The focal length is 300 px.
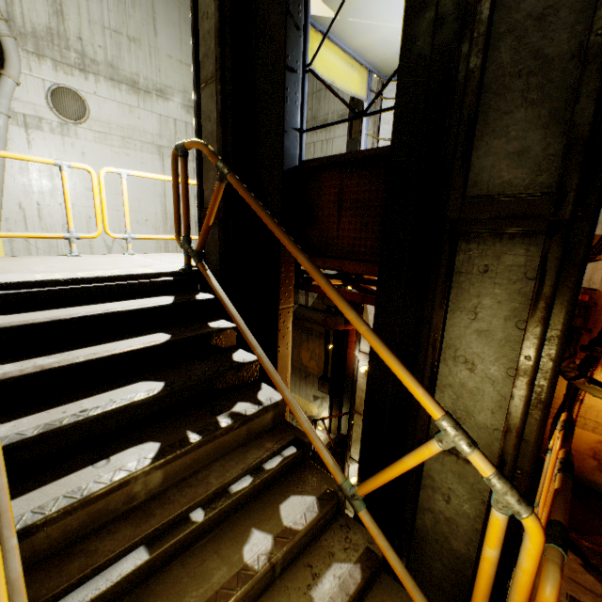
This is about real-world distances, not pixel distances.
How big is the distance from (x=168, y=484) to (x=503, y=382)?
2225 millimetres

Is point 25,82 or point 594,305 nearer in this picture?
point 594,305

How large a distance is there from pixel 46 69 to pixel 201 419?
903 cm

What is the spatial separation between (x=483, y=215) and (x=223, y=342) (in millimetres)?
2447

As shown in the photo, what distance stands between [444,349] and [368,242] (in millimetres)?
1389

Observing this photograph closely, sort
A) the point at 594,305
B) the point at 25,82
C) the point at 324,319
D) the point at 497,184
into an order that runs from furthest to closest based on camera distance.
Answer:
the point at 324,319, the point at 25,82, the point at 594,305, the point at 497,184

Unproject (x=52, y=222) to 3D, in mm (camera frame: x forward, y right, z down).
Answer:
(7316, -6047, -1909)

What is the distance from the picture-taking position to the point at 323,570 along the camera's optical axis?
199 cm

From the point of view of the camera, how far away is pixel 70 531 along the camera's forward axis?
1.63 metres

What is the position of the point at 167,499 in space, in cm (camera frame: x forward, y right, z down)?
(192, -85, 126)

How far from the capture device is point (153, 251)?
9141 millimetres

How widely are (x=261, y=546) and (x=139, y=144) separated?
9706 millimetres

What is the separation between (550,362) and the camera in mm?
1623

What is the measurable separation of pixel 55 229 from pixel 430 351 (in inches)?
354

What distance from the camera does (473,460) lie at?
1523 millimetres

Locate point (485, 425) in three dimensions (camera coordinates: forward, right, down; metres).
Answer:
(1.88, 1.15, 0.78)

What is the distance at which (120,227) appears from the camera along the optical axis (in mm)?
8391

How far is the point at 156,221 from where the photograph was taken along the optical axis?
29.7ft

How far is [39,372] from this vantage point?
6.60ft

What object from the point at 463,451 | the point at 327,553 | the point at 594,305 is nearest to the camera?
the point at 463,451

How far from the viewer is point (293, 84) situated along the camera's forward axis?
3.12 m

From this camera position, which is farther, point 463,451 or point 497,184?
point 497,184

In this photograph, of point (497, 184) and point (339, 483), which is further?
point (339, 483)
